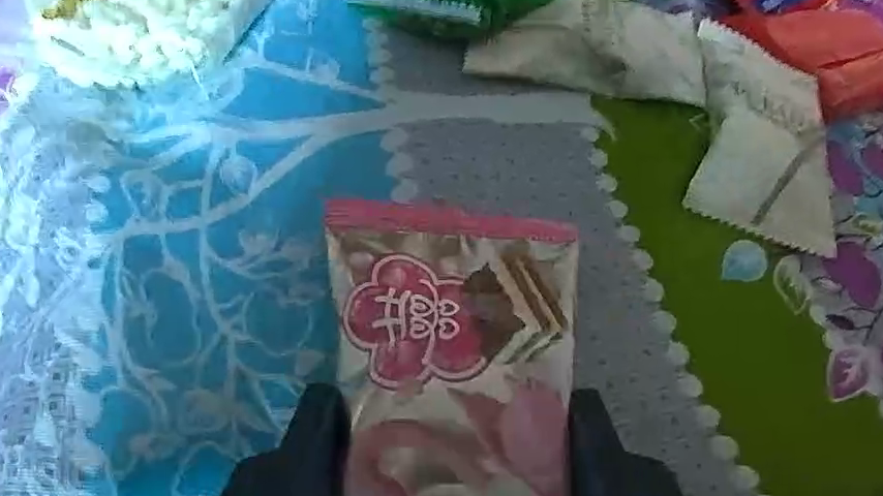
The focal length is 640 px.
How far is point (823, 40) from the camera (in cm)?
22.0
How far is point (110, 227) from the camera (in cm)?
13.4
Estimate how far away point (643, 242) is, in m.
0.161
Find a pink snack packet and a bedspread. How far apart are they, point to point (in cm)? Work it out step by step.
Pink snack packet: pixel (454, 307), depth ≈ 10.8 cm
Bedspread: pixel (69, 303), depth ≈ 12.2 cm
Offset in the image plane ≈ 8.6 cm
Depth offset = 12.2 − 10.8 = 1.4 cm
Total distance = √(offset in the image plane² + depth offset²) = √(8.6² + 1.4²) = 8.7 cm
